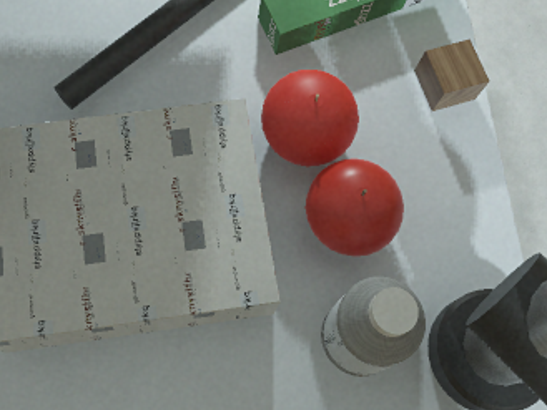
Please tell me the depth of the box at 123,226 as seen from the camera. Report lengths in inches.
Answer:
Roughly 25.3 inches from the viewpoint.
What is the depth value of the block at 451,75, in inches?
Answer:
28.4 inches, roughly.
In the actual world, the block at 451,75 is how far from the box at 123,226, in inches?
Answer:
That's roughly 11.9 inches.
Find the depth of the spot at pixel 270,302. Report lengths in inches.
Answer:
About 25.2 inches from the camera.
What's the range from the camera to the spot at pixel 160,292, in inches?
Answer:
Roughly 24.9 inches.
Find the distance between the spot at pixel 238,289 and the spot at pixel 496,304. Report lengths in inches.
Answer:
~7.3 inches
